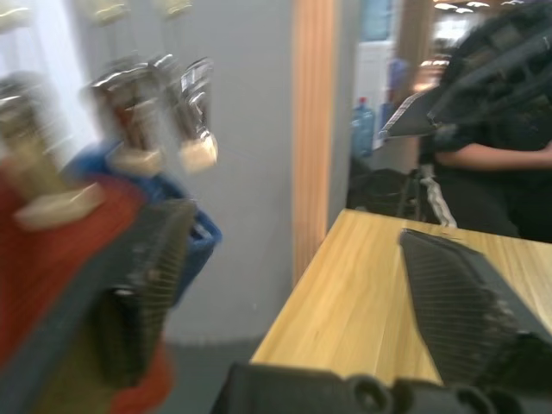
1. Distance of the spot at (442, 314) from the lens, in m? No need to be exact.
0.08
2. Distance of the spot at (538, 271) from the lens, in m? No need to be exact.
0.40
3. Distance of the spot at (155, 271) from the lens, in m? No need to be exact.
0.07
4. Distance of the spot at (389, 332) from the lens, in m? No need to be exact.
0.34
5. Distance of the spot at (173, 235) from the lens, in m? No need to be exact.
0.08
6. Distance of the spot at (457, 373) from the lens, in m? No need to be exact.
0.08
